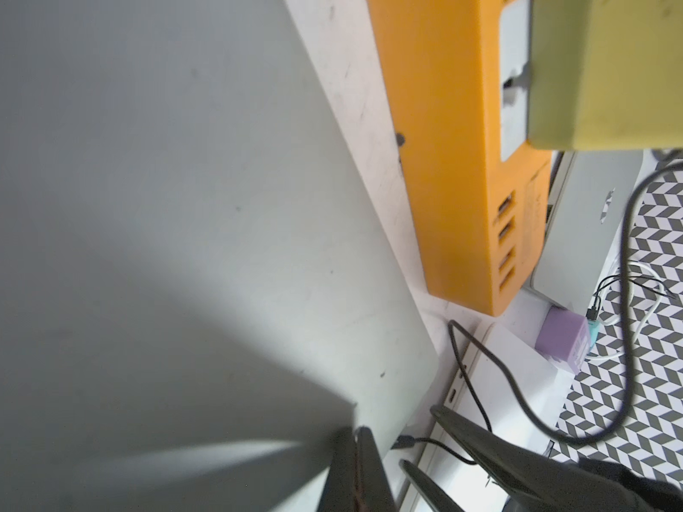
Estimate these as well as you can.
- Camera-to-spot at pixel (342, 27) range? Answer in millimeters.
= 74
- How far is the spot at pixel (503, 132) from me, looking through this camera? Answer in millimeters.
= 83
- The spot at pixel (578, 176) and the spot at pixel (523, 210): which of them is farther from the lens?
= spot at pixel (578, 176)
- Could you estimate how far the spot at pixel (362, 100) is from the camera? Answer in millimeters.
= 84
- How far does the camera sit from the spot at pixel (490, 118)? Answer in millimeters.
= 78
- How far back from the lens is the spot at pixel (642, 43)? Answer in millimeters.
= 67
